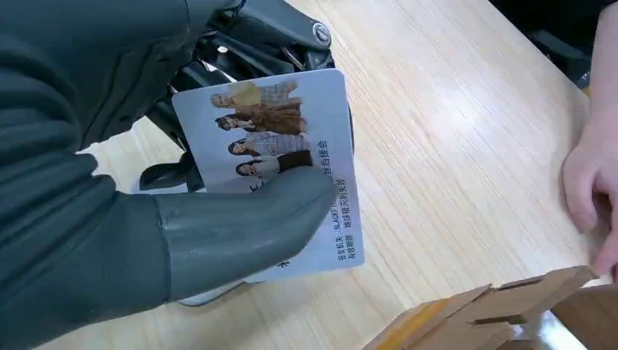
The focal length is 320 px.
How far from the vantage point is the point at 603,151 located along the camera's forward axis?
1.069ft

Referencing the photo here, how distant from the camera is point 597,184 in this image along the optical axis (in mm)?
323

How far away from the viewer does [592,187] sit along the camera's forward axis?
32.4 centimetres

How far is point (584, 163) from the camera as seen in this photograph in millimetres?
331

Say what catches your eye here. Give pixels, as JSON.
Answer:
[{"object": "card", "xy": [280, 156]}]
